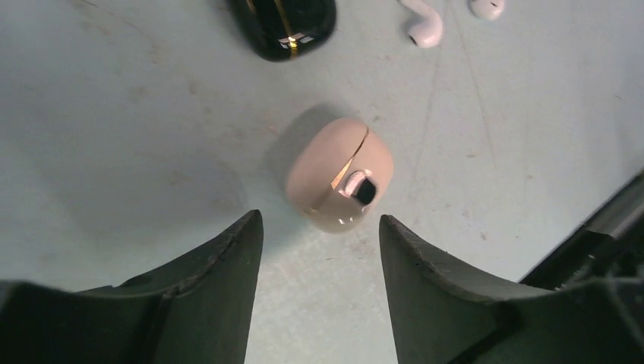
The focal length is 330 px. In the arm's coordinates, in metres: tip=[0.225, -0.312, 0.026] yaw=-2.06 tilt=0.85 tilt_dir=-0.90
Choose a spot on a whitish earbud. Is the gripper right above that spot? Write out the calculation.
Whitish earbud: at (425, 32)
Where the gripper would land: (319, 221)
Error right in the image ≈ 0.065 m
Error up in the image ≈ 0.093 m
Image right, in the arm's axes = (cos(yaw), sin(yaw)) = (cos(-2.06), sin(-2.06)) = (-0.470, -0.883)
Image up, in the arm's axes = (-sin(yaw), cos(yaw)) = (0.883, -0.470)
Move = error right × image right + error up × image up = 0.065 × (-0.470, -0.883) + 0.093 × (0.883, -0.470) = (0.052, -0.101) m
Target = tip + move = (0.225, -0.312) + (0.052, -0.101) = (0.277, -0.413) m
Distance to move = √(0.052² + (-0.101)²) = 0.114 m
Lined up (within 0.02 m)? 0.114 ≥ 0.02, so no
